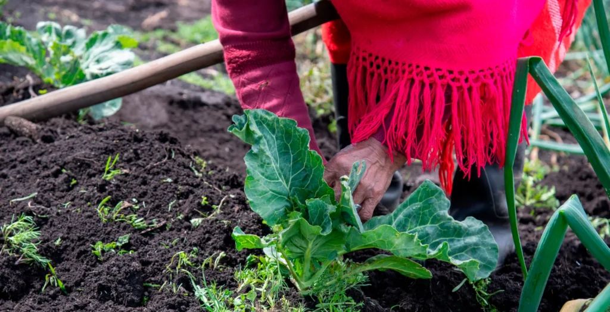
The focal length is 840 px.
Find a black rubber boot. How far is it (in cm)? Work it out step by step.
Location: (488, 199)
Opposite edges: (498, 266), (527, 106)
Span in pixels = √((527 − 498)² + (266 − 106)²) = 163 px
Physical span ≈ 24.0 cm
Depth = focal length × physical span ÷ span in pixels = 840 × 24.0 ÷ 163 = 123.7 cm
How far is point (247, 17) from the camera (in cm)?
107.7
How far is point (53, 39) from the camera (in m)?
1.49
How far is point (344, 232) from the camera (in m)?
0.97
